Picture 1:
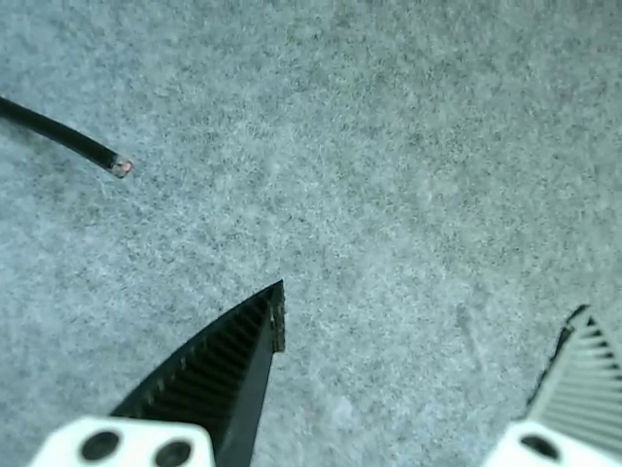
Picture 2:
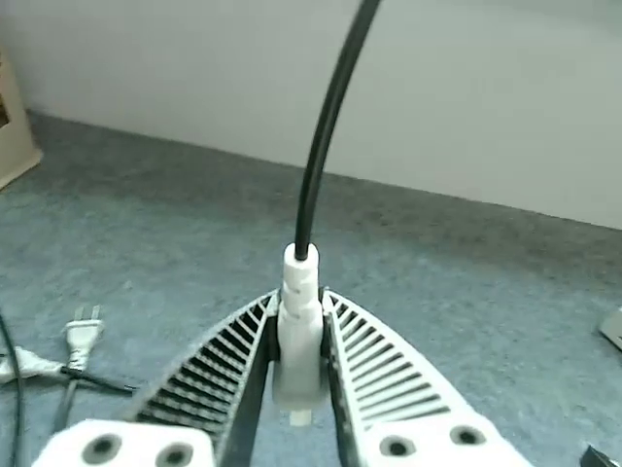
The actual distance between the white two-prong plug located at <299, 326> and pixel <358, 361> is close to 1 inch.
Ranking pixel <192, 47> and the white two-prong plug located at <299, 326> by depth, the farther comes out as pixel <192, 47>.
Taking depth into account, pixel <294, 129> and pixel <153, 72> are 7 inches apart.
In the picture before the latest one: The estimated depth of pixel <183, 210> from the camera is 6 inches.
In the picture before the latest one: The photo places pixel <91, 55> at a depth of 5 inches.
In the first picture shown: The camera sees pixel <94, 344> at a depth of 6 inches.
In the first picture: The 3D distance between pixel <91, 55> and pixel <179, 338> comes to 4 inches.
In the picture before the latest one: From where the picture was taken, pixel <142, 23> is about 5 inches away.
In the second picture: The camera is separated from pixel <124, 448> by 3 inches.
